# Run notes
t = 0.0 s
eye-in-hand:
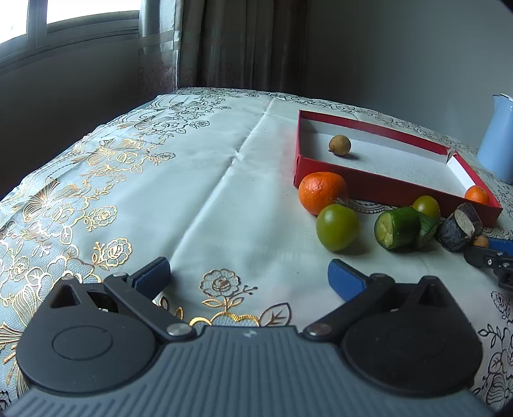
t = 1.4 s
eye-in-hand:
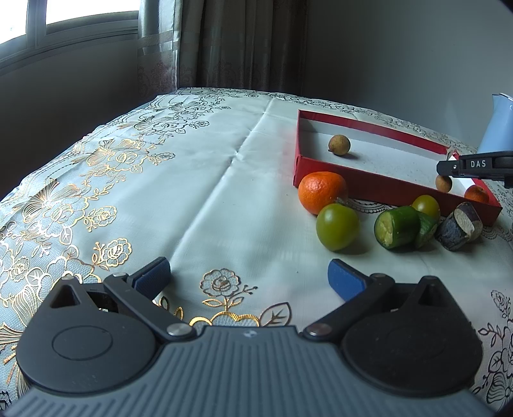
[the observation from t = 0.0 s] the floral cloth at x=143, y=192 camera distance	0.218 m
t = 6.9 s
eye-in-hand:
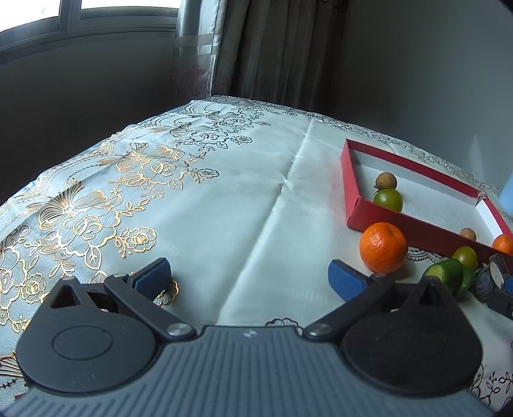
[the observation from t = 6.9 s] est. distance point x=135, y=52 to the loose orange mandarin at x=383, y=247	0.800 m
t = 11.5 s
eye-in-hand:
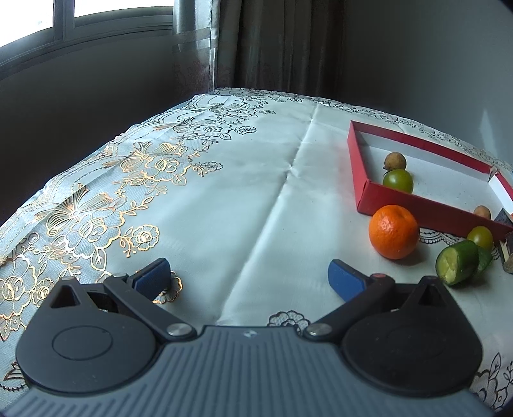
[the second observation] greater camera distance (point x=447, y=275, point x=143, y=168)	point x=143, y=168
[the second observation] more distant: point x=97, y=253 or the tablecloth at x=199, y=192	the tablecloth at x=199, y=192
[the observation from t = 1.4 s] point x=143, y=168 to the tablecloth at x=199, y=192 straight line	0.085 m
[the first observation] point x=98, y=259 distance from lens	0.147 m
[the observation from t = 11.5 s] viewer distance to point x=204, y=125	0.369 m
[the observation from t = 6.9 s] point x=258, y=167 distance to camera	0.294 m
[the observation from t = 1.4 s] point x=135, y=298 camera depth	0.077 m
